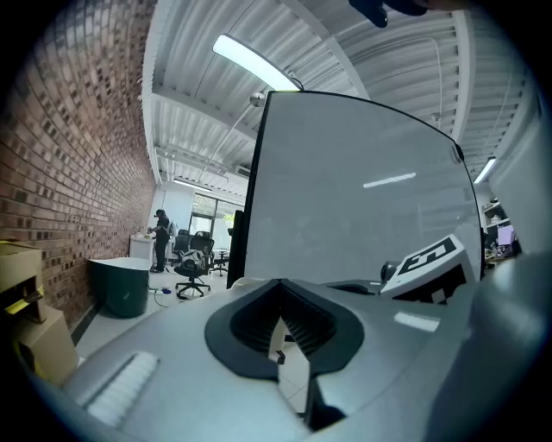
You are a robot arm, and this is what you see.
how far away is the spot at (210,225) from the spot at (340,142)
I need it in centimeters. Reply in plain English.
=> The spot at (340,142) and the spot at (210,225) are 417.9 centimetres apart.
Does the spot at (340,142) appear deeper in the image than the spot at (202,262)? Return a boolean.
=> false
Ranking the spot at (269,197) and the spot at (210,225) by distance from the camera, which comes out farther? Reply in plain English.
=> Of the two, the spot at (269,197) and the spot at (210,225), the farther is the spot at (210,225).
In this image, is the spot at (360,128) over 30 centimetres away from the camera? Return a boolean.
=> true
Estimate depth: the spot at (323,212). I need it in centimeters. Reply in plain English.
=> Looking through the camera, the spot at (323,212) is about 32.6 centimetres away.
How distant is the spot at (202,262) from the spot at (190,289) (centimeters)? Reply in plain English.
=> The estimated distance from the spot at (202,262) to the spot at (190,289) is 69.3 centimetres.
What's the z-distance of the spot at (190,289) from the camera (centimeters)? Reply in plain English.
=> Looking through the camera, the spot at (190,289) is about 205.8 centimetres away.
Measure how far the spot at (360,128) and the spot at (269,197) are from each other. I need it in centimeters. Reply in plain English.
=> The vector from the spot at (360,128) to the spot at (269,197) has a length of 43.3 centimetres.
